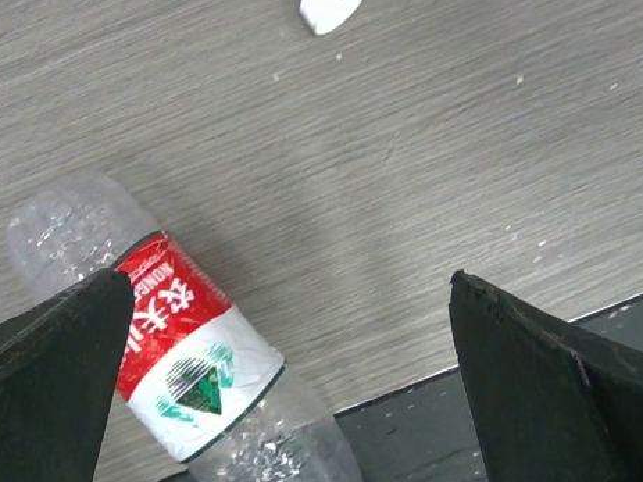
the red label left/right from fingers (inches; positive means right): -1.9
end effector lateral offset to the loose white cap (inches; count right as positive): +0.8
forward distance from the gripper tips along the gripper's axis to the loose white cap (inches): 6.7
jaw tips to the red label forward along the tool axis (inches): 1.5
